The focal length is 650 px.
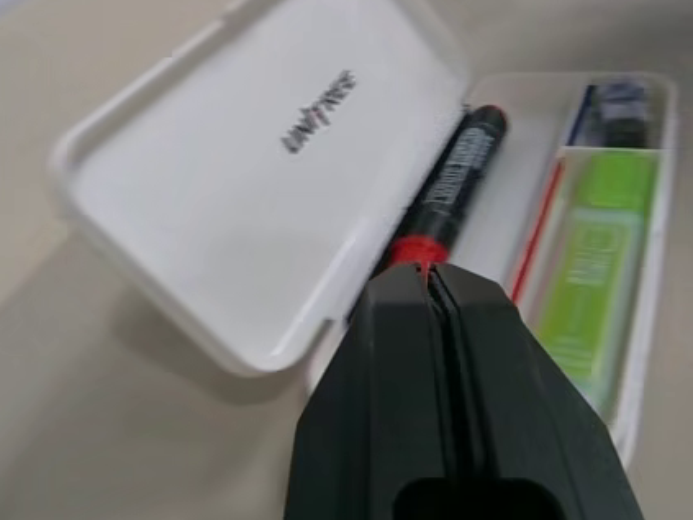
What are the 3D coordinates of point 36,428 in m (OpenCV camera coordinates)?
(-0.099, 0.054, 0.213)

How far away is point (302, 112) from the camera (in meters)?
0.23

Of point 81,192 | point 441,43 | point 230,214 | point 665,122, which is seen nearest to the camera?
point 81,192

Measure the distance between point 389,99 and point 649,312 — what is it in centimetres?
13.1

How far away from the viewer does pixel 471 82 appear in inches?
13.15

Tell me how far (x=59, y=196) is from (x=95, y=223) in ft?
0.04

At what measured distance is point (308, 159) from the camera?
224 millimetres

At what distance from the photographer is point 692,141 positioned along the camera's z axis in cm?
25.6

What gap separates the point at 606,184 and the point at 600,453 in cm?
17.9

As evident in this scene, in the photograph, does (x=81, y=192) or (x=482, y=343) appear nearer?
(x=482, y=343)

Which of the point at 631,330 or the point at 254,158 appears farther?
the point at 254,158

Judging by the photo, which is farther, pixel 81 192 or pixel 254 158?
pixel 254 158

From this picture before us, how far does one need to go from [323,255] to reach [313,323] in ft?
0.09

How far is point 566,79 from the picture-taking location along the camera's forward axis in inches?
11.27

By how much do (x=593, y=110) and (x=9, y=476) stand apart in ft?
0.82

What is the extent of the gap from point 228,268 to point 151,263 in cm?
2.4

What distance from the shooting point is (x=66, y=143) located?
0.17 metres

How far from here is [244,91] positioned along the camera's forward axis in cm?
21.4

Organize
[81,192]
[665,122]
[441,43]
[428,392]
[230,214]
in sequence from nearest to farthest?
[428,392] → [81,192] → [230,214] → [665,122] → [441,43]

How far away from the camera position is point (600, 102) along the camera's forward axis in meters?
0.27

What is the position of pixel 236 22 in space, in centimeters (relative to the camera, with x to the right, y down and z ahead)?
(-3.7, -8.0, 21.7)

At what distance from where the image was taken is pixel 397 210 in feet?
0.77

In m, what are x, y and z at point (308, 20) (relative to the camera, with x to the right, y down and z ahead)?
(-0.014, -0.091, 0.245)
